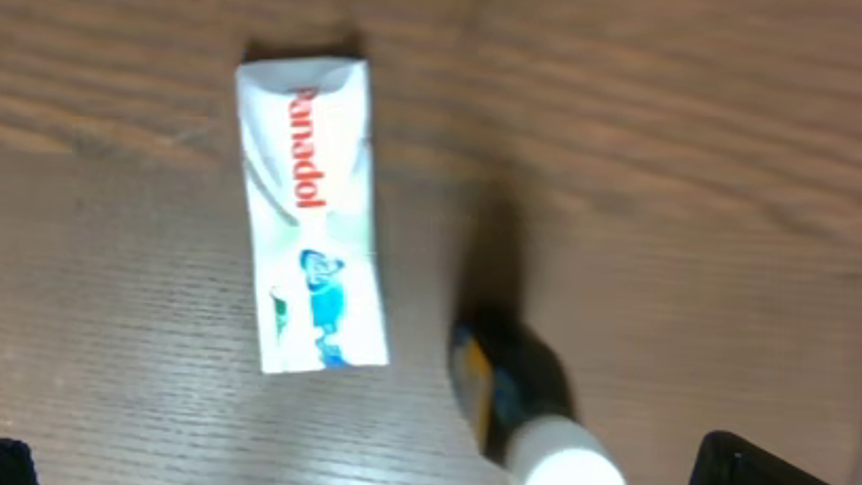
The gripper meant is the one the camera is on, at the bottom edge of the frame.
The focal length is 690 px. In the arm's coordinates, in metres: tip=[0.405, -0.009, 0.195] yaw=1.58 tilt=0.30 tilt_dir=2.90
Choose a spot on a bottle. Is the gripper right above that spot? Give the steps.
Bottle: pixel (539, 445)
Where the gripper would land: (311, 241)
Error right in the image ≈ 0.068 m
Error up in the image ≈ -0.051 m
Image right, in the arm's axes = (cos(yaw), sin(yaw)) = (cos(1.58), sin(1.58)) = (-0.009, 1.000)
Image up, in the arm's axes = (-sin(yaw), cos(yaw)) = (-1.000, -0.009)
Move = error right × image right + error up × image up = 0.068 × (-0.009, 1.000) + (-0.051) × (-1.000, -0.009) = (0.050, 0.068) m
Goal = tip + move = (0.405, -0.009) + (0.050, 0.068) = (0.455, 0.059) m
Length of the move = √(0.050² + 0.068²) = 0.084 m
Lined up (within 0.02 m)? 0.084 ≥ 0.02, so no
